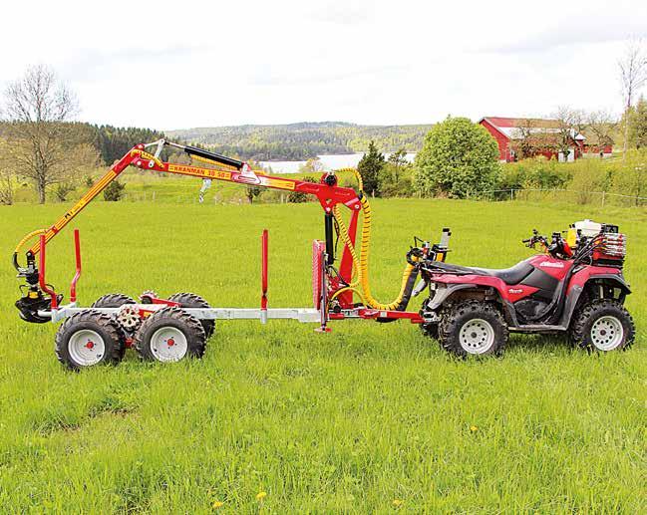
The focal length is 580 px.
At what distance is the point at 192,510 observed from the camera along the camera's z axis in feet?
12.8

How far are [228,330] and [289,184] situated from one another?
2477 millimetres

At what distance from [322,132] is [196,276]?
213 feet

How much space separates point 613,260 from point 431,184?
40076 mm

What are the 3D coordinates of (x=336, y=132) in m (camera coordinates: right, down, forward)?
(1.69, -16.25, 75.69)

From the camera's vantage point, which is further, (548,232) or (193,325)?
(548,232)

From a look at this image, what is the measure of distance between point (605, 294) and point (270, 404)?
464cm

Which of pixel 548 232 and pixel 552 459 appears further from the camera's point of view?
pixel 548 232

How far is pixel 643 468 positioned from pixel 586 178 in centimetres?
3218

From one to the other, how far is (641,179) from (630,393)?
30.6m

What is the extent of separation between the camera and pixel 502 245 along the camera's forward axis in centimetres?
1739

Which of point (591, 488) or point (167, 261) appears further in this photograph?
point (167, 261)

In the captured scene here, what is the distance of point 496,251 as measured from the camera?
632 inches

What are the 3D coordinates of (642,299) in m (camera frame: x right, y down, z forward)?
(5.62, 0.74, 10.22)

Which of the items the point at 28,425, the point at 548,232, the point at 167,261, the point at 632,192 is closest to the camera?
the point at 28,425

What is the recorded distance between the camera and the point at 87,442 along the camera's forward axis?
16.0ft

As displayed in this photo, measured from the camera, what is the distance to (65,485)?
13.5ft

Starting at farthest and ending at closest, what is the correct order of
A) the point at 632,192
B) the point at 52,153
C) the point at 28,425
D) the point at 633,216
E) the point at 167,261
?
1. the point at 52,153
2. the point at 632,192
3. the point at 633,216
4. the point at 167,261
5. the point at 28,425

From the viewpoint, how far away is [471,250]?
16281 millimetres

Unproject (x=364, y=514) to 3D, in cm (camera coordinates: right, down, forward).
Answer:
(27, 172, 389)

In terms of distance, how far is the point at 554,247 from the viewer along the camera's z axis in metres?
7.38

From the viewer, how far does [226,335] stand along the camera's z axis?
805cm

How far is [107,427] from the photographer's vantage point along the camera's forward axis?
5105 millimetres
